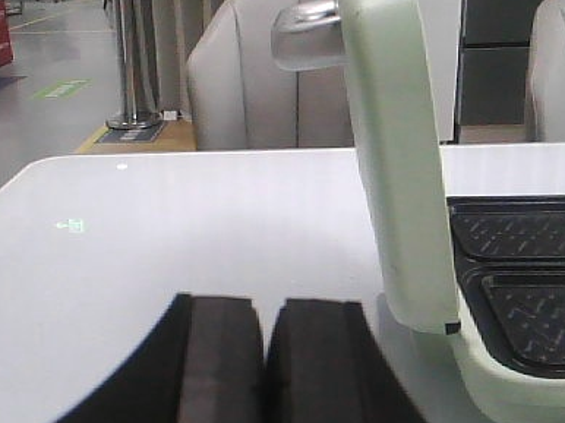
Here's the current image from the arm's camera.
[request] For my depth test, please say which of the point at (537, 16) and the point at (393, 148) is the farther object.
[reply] The point at (537, 16)
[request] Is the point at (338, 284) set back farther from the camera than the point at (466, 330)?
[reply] Yes
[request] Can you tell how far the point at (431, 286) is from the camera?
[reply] 35.2 cm
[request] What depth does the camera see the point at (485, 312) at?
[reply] 42.5 cm
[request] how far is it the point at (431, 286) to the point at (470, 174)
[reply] 51.0 cm
